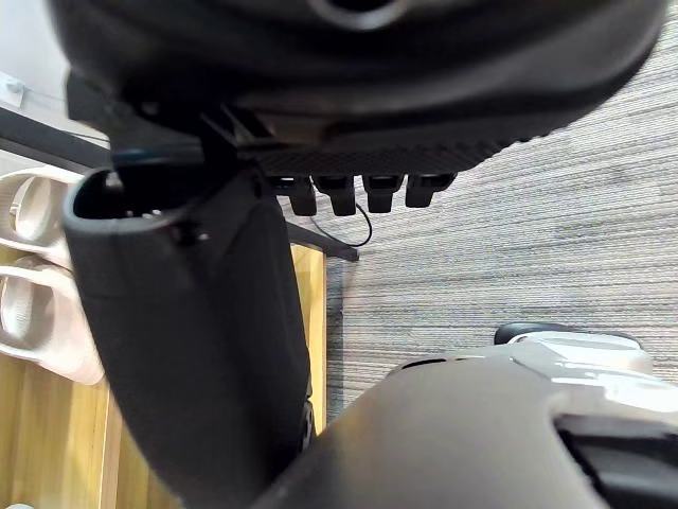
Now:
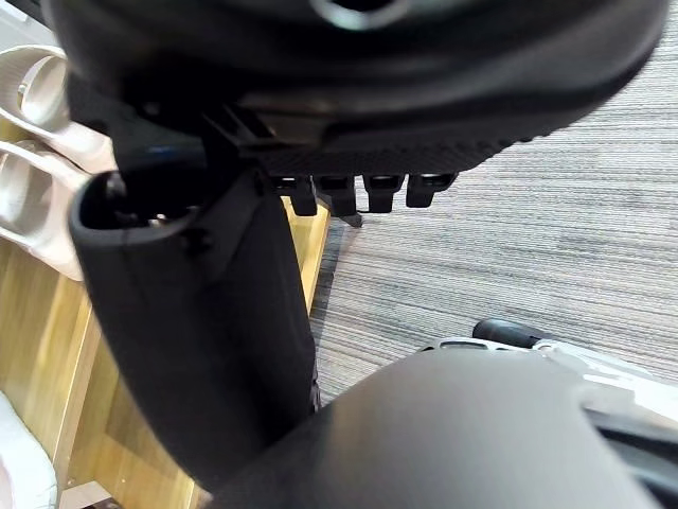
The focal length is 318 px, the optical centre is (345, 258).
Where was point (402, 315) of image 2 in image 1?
[419, 339]
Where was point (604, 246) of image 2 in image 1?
[601, 227]
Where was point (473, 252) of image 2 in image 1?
[473, 261]
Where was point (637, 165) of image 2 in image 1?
[611, 142]
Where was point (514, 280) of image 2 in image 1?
[521, 279]
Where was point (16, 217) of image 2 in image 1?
[24, 333]
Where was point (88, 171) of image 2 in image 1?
hidden
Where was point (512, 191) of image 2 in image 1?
[495, 194]
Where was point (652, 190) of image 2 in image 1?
[632, 162]
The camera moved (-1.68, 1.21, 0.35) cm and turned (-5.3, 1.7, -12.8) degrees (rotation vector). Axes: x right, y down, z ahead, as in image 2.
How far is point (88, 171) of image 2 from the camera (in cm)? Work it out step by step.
Match in image 1: hidden, so can't triangulate
Depth ≈ 26.5 cm
